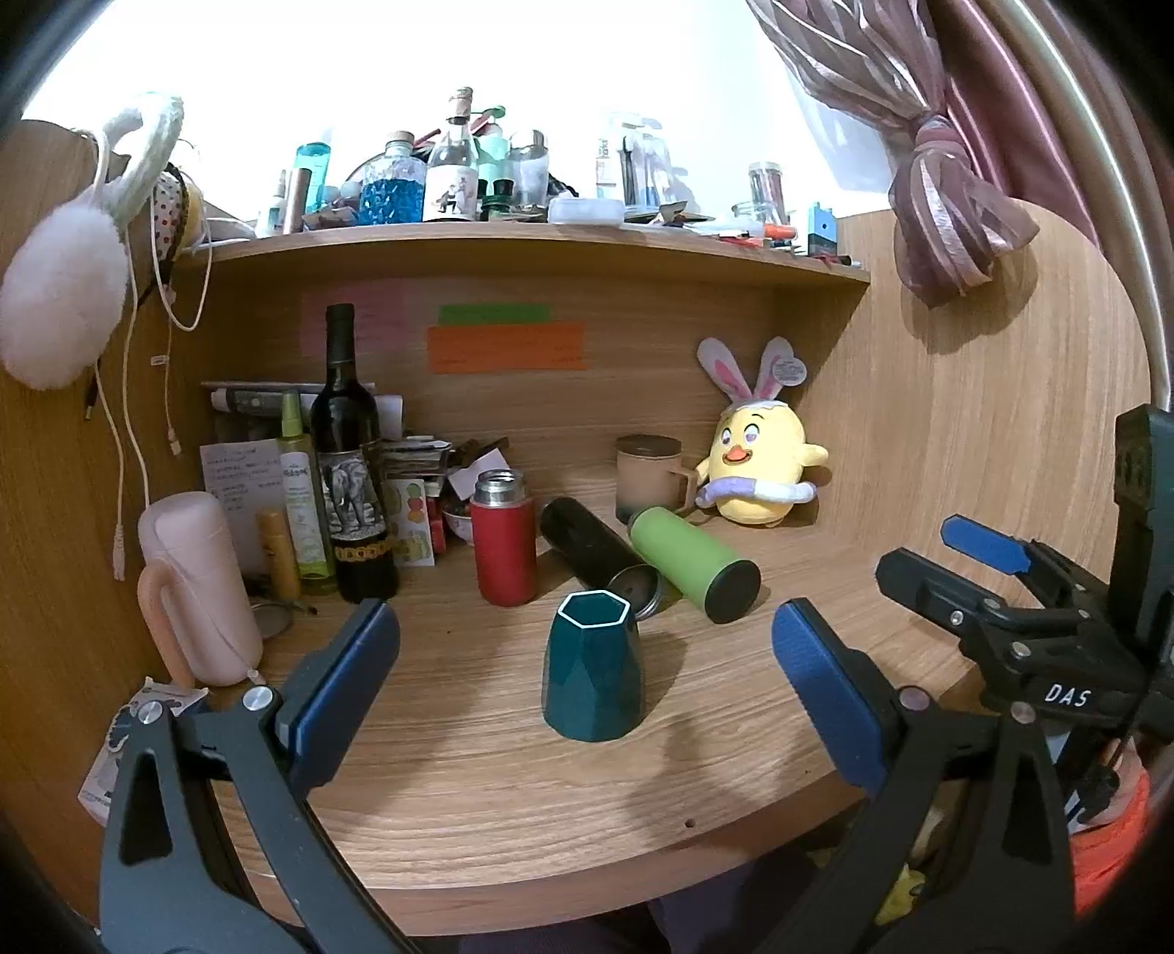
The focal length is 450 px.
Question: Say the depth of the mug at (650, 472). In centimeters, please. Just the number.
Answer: 58.0

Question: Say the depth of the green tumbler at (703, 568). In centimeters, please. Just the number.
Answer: 39.8

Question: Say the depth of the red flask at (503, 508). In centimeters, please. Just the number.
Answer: 39.9

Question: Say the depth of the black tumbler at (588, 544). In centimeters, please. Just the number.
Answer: 44.5

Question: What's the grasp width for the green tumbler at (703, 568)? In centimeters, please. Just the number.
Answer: 5.8

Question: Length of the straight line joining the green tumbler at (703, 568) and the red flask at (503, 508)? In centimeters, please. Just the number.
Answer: 18.9

